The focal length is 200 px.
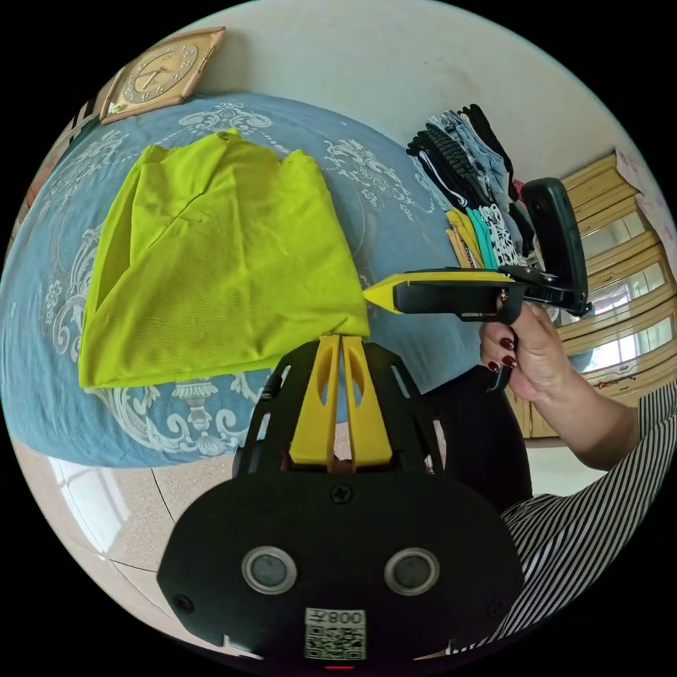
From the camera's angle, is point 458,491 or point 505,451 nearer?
point 458,491

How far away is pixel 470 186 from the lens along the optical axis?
1.788 ft

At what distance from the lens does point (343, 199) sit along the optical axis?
1.193 ft

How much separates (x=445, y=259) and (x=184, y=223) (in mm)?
606

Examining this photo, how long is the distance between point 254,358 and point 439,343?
0.345 meters

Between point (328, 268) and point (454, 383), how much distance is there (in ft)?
1.332

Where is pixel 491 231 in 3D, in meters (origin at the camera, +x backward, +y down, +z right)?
(-0.463, -0.361, 0.474)

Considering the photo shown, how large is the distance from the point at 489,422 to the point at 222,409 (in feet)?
1.688

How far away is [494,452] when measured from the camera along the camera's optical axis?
0.322m

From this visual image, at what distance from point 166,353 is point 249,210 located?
209 mm

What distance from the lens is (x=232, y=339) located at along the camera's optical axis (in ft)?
0.616

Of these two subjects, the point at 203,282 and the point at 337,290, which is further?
the point at 337,290

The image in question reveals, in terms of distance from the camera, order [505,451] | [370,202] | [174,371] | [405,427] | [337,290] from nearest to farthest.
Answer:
[405,427], [174,371], [337,290], [505,451], [370,202]

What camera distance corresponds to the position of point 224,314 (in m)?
0.186

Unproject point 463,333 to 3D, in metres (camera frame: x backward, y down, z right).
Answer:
(-0.436, -0.029, 0.298)

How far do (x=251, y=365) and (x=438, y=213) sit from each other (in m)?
0.809

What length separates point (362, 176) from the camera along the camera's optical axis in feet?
1.412

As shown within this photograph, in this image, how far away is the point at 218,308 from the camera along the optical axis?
0.184 m

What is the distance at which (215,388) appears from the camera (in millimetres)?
183

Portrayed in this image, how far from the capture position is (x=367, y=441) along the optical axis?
0.067m

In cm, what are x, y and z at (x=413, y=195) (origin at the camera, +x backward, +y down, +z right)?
(-54.6, -51.6, 24.5)

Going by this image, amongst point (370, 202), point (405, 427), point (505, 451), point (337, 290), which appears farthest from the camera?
point (370, 202)

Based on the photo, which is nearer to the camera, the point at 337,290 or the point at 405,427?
the point at 405,427
